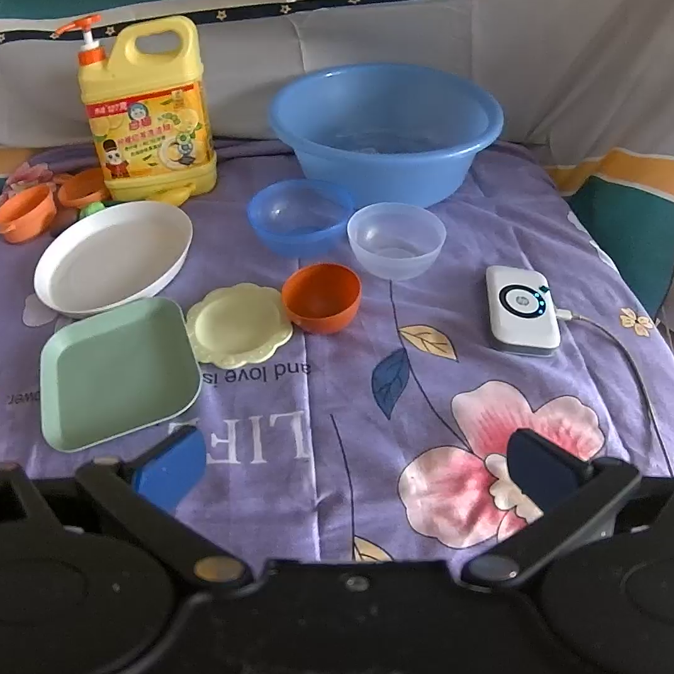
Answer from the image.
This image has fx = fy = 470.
Determine which object is narrower in real life: the pale yellow scalloped dish seen at [237, 325] or the green square plate seen at [122, 370].

The pale yellow scalloped dish.

What horizontal direction, left or right, takes the pale yellow scalloped dish seen at [237, 325] to the blue bowl seen at [384, 131] in this picture?

Right.

In the frame, which way do you look from the green square plate seen at [122, 370] to find the yellow detergent jug seen at [143, 100]: down or up?

Up.

If the robot picked up the green square plate seen at [122, 370], would it need to carry it left or right to reach the pale yellow scalloped dish seen at [237, 325]?

Right.

For reaching the blue bowl seen at [384, 131], does the green square plate seen at [122, 370] go up or down in the picture?

Up.

With the camera as the reference point, is the green square plate seen at [122, 370] farther or closer than the blue bowl seen at [384, 131]?

Closer.

